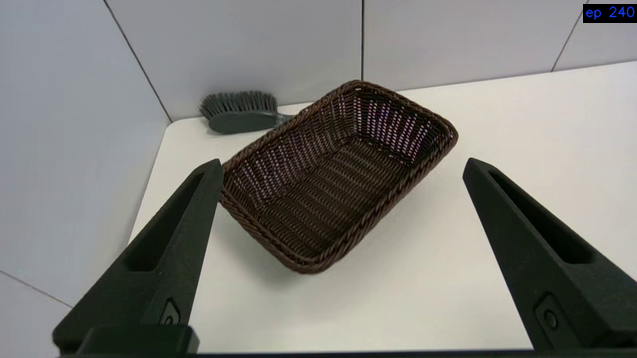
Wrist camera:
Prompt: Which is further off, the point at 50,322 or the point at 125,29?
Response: the point at 125,29

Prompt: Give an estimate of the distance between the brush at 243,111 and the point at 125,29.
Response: roughly 22.7 centimetres

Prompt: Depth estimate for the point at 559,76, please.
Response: roughly 64.5 centimetres

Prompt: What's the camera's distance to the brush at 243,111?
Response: roughly 59.4 centimetres

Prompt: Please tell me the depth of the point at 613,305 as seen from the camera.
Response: roughly 6.4 centimetres

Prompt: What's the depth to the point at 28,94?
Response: roughly 35.2 centimetres

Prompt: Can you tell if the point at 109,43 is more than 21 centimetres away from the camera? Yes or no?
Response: yes

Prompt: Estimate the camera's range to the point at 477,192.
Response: roughly 11.4 centimetres

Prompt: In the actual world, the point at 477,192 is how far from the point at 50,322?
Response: roughly 45.8 centimetres

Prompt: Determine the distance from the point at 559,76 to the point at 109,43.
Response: roughly 82.6 centimetres

